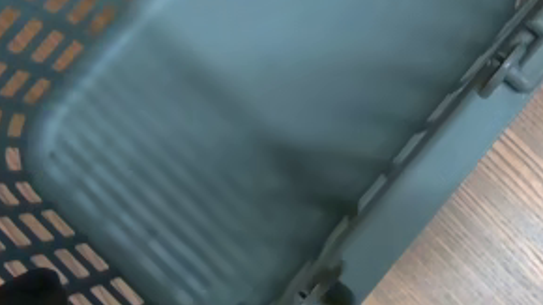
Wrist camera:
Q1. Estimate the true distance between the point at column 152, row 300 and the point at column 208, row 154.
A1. 11.1cm

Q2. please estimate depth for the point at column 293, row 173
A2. 46.3cm

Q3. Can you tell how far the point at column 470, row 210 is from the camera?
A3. 44.6cm

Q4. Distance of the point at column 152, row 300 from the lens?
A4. 46.9cm

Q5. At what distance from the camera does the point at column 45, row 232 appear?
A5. 45.9cm

